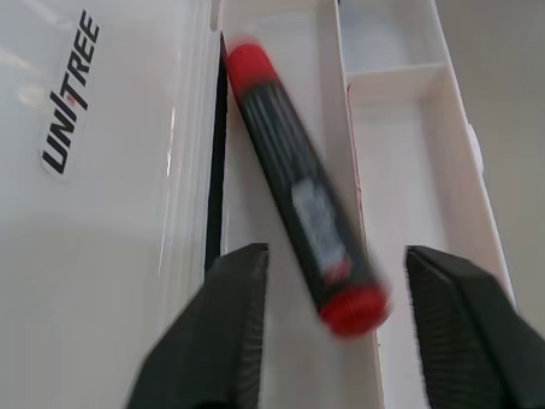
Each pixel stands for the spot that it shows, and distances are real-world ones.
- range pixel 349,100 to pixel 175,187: 3.1 inches
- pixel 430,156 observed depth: 6.8 inches
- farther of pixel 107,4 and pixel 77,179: pixel 107,4
